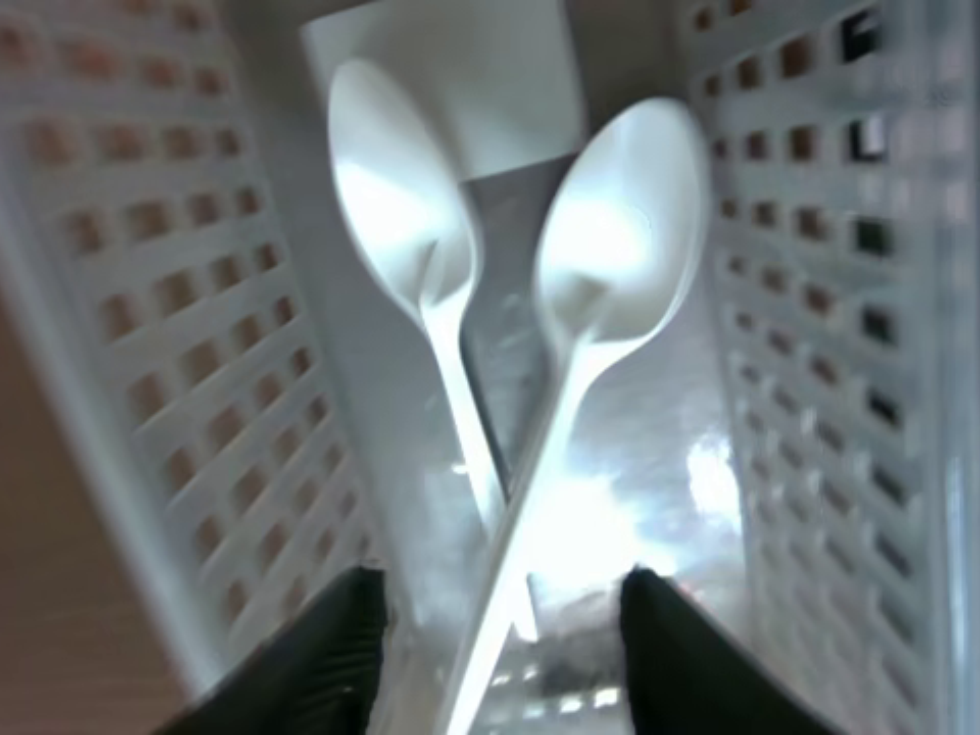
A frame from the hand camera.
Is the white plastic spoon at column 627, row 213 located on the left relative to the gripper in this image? No.
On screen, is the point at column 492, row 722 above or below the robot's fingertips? Below.
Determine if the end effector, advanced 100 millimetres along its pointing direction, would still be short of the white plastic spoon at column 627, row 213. No.
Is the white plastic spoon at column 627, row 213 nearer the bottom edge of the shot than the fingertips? No.
